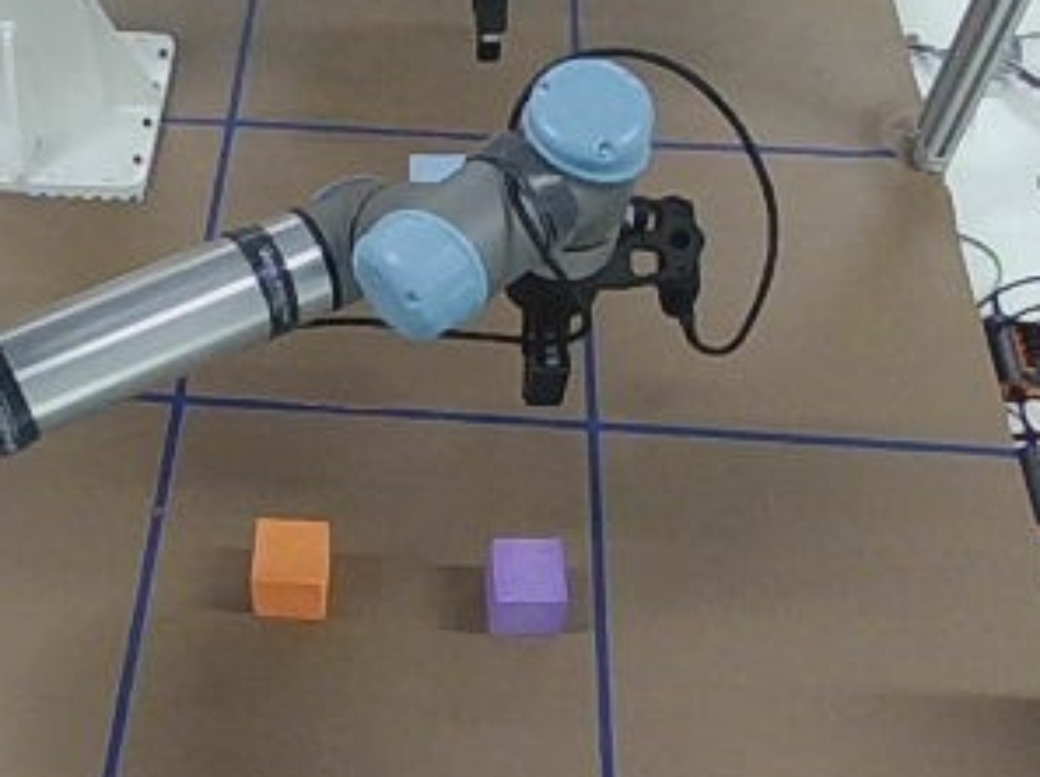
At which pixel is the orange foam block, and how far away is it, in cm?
(292, 558), 107.6 cm
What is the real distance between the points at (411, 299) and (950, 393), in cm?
74.8
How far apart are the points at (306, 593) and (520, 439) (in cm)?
27.7
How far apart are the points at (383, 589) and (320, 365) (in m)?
0.256
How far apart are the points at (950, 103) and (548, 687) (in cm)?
78.0
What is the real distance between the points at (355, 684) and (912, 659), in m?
0.469
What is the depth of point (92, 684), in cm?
108.1
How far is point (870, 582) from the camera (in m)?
1.137
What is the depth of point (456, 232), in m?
0.742
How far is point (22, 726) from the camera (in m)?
1.060
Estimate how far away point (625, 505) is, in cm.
118.1
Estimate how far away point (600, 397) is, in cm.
125.6
